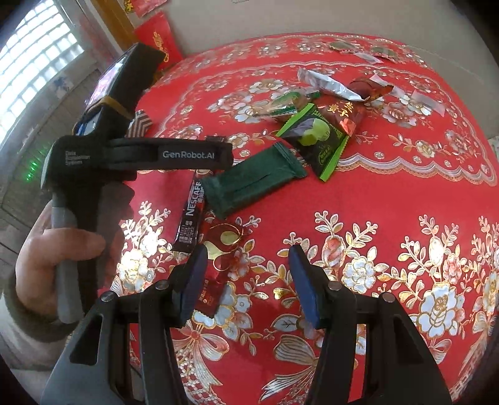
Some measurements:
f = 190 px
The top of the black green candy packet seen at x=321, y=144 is 36 mm above the work surface.
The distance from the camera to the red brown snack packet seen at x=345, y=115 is 166 mm.
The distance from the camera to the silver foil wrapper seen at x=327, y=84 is 164 mm.
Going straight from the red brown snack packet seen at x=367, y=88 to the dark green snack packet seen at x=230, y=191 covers 201 mm.
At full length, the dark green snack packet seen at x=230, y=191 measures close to 96 mm.
